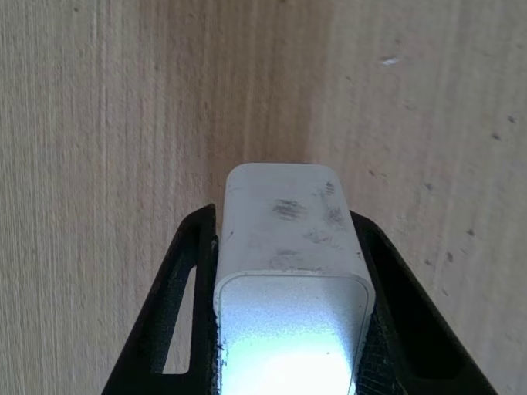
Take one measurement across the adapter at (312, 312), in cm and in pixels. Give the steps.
Actual size ~ 3.1 cm
Opposite edges: (214, 311), (371, 314)
Size in pixels = sqrt((371 - 214)**2 + (314 - 311)**2) = 157 px
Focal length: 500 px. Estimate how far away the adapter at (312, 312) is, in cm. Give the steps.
Depth = focal length * actual size / size in pixels = 500 * 3.1 / 157 = 9.9 cm
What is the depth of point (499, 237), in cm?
16.4
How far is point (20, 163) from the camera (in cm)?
16.7
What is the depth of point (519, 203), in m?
0.161
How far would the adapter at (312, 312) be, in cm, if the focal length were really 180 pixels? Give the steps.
Depth = focal length * actual size / size in pixels = 180 * 3.1 / 157 = 3.6 cm
